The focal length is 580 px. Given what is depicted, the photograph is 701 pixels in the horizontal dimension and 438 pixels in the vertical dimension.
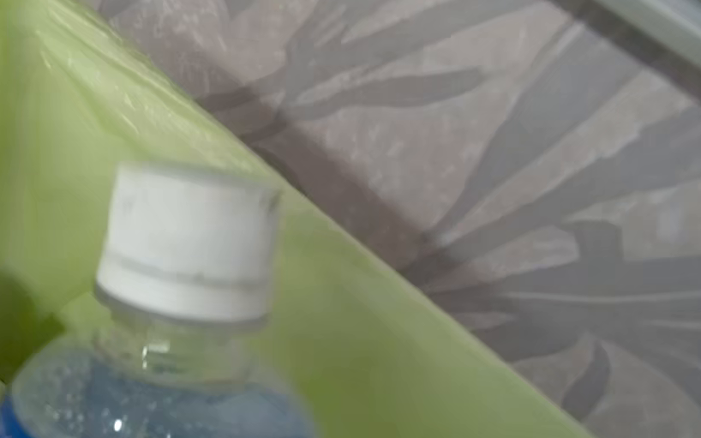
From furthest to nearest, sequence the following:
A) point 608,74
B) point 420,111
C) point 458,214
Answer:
point 458,214 > point 420,111 > point 608,74

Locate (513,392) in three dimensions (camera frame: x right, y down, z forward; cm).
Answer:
(4.7, 5.1, 20.4)

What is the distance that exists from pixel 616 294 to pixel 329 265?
0.24m

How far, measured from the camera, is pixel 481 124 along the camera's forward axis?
36.2 centimetres

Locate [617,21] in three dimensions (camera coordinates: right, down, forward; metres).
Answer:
(0.109, -0.081, 0.317)

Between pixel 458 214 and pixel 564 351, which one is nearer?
pixel 458 214

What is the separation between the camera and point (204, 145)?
0.655 feet

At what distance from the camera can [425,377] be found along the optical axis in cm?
21.4

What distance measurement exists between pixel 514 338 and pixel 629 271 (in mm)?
81

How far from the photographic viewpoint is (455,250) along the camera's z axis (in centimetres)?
41.2

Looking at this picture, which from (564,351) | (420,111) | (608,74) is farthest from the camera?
(564,351)

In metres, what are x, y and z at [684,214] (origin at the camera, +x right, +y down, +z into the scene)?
(0.152, 0.000, 0.354)

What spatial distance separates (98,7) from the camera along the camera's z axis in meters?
0.41

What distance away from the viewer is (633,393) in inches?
16.61

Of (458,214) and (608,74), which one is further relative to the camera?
(458,214)

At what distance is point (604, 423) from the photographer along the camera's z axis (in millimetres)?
442

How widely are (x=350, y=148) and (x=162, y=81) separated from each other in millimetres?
209

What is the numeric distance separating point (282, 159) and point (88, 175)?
0.20m

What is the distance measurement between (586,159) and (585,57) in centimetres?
5.0

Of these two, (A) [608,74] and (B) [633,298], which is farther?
(B) [633,298]

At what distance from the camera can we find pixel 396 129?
0.38 m

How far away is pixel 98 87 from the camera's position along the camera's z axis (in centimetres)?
20.2

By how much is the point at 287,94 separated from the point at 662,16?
191 mm
